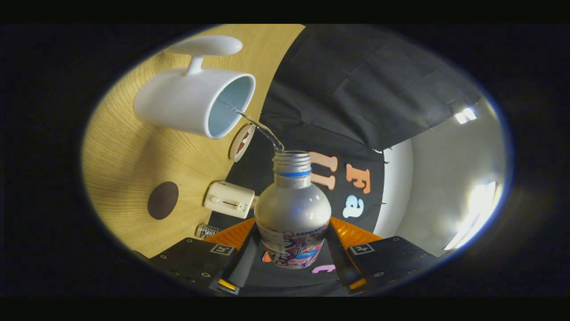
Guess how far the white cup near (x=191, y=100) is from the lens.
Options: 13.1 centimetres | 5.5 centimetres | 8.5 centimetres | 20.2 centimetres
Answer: 5.5 centimetres
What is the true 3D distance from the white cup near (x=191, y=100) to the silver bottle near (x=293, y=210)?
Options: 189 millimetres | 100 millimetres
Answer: 100 millimetres
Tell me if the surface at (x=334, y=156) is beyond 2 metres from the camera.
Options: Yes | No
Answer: No
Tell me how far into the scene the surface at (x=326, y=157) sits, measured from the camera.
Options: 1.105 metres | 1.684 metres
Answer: 1.105 metres
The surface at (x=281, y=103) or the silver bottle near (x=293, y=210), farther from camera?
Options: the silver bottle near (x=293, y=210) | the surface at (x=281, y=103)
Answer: the surface at (x=281, y=103)
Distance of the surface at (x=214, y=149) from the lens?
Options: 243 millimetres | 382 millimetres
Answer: 382 millimetres
